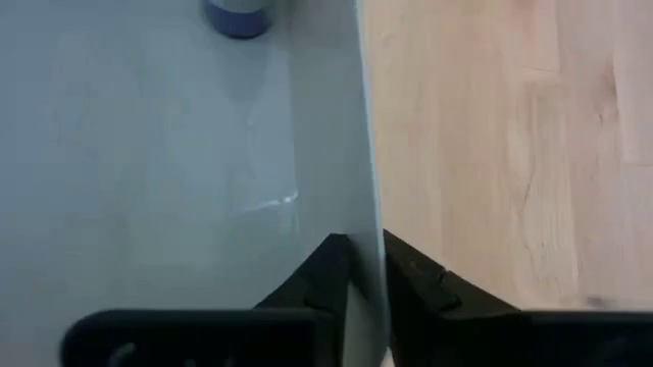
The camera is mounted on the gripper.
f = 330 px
gripper lateral delta to the blue-tipped bottle @ column 239, row 16: Left 5.0 centimeters.
required vertical gripper shift to the blue-tipped bottle @ column 239, row 16, wrist frame: Up 7.4 centimeters.
fingertip plane to the blue-tipped bottle @ column 239, row 16: 6.7 centimeters.
